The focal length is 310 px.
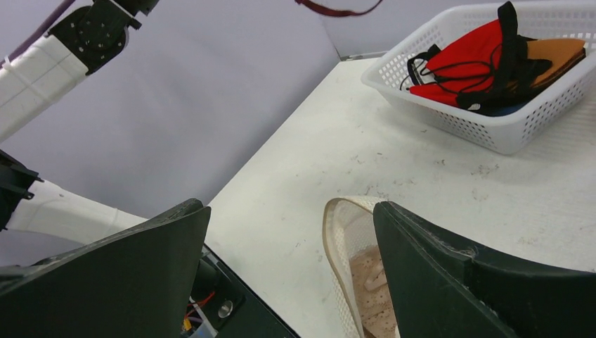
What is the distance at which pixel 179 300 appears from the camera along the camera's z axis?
0.112 m

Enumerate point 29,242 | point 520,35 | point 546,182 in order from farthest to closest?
point 29,242 → point 520,35 → point 546,182

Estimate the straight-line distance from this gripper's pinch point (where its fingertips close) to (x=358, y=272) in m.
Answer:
0.286

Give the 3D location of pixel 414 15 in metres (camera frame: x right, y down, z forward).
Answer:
(0.297, -0.383, 0.757)

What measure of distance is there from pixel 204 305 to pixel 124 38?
451mm

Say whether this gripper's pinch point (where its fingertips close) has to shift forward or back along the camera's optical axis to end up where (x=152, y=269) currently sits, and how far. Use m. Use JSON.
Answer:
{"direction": "back", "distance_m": 0.058}

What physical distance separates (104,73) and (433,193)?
71.2 cm

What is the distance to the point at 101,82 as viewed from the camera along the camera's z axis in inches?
26.28

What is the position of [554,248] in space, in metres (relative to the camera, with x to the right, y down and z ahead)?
(0.293, 0.091, 0.341)

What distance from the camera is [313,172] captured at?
2.227ft

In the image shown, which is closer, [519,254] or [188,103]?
[519,254]

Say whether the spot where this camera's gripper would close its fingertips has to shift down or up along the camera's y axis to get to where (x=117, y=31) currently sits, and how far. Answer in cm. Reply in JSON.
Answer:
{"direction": "up", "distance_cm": 17.7}

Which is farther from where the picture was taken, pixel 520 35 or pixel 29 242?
pixel 29 242

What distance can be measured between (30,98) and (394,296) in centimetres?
42.4

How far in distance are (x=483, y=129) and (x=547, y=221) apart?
0.457ft

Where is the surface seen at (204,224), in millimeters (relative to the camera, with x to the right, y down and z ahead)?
(-43, 26, 143)

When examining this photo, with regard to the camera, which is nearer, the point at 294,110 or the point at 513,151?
the point at 513,151

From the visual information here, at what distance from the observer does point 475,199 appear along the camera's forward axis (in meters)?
0.433

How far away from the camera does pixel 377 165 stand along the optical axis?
585mm

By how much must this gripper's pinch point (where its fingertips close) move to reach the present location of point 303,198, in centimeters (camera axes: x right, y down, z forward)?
(1.9, 4.3, 48.5)

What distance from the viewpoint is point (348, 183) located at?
59.4 cm

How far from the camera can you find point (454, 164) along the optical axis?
1.614 ft

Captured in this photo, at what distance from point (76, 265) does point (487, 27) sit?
665 millimetres

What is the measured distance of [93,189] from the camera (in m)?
0.696

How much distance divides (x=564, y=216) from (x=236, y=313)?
485 mm

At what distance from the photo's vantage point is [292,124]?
887 mm

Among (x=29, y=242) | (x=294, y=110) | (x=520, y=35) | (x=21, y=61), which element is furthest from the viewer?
(x=294, y=110)
